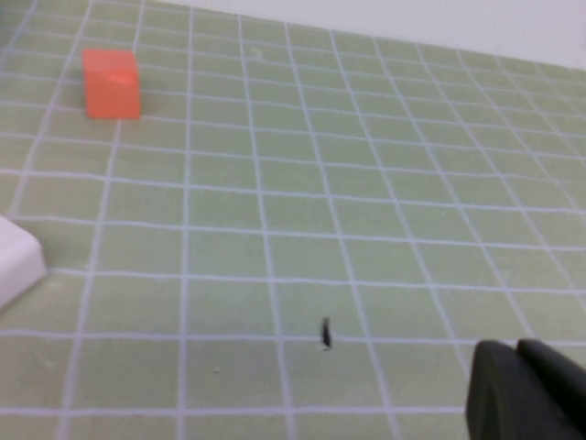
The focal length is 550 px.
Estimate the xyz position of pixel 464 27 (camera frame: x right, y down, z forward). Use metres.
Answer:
(0.207, -0.234, 0.649)

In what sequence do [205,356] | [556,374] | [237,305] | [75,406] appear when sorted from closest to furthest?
[556,374], [75,406], [205,356], [237,305]

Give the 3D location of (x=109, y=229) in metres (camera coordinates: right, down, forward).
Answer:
(-0.106, 0.001, 0.334)

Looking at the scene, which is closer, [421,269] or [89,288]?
[89,288]

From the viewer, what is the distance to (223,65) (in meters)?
0.526

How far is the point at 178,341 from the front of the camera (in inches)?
11.12

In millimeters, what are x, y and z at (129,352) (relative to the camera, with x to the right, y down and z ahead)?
(-77, 61, 273)

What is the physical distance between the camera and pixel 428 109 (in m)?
0.540

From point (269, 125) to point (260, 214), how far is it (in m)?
0.119

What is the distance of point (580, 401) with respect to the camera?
0.287 feet

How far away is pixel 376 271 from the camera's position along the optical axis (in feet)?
1.146

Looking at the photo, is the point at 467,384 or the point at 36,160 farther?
the point at 36,160

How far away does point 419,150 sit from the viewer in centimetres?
47.7

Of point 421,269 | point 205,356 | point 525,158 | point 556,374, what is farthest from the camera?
point 525,158

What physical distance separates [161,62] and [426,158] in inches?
9.90

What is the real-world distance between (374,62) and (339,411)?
42.9cm

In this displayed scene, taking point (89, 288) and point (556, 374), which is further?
point (89, 288)

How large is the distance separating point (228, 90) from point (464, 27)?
0.322 m

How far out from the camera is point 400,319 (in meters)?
0.322

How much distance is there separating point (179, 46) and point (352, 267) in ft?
1.020

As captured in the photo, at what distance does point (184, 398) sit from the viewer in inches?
10.22

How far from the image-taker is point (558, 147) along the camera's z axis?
0.530 m

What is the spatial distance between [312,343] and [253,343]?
32mm
